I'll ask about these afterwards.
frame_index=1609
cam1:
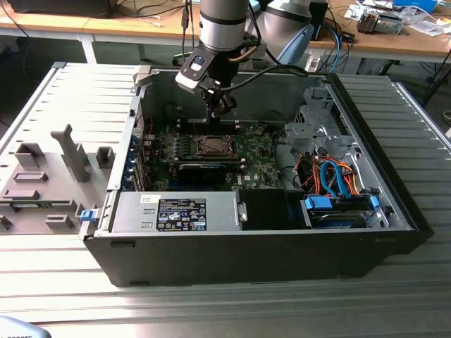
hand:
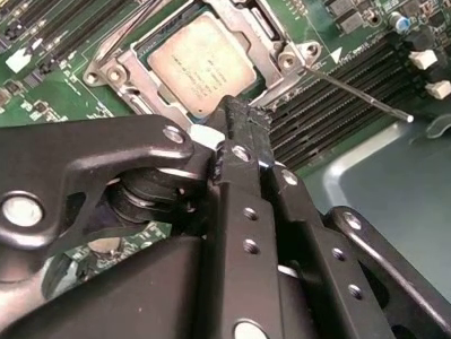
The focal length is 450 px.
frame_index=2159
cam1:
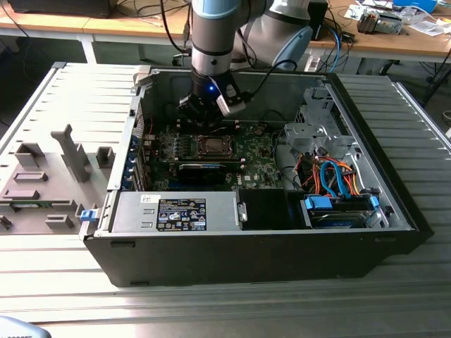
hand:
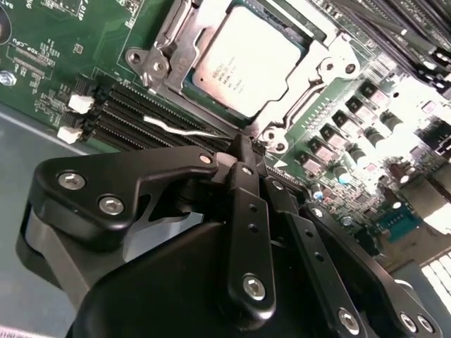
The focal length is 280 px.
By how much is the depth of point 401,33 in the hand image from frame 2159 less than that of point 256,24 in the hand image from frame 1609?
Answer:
3.0 inches.
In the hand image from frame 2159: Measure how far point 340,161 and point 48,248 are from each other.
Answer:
6.3 inches.
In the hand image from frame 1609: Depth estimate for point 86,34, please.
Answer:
8.0 inches.
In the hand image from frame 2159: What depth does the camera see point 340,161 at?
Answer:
6.9 inches.
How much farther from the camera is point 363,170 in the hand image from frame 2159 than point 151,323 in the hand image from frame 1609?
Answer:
4.3 inches.
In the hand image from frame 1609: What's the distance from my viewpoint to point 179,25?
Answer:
8.0 inches.
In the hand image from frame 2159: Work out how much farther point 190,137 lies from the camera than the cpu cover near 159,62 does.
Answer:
1.1 inches.
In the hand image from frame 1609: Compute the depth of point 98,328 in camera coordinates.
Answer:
2.5 inches.
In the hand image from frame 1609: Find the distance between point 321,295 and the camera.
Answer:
3.4 inches.
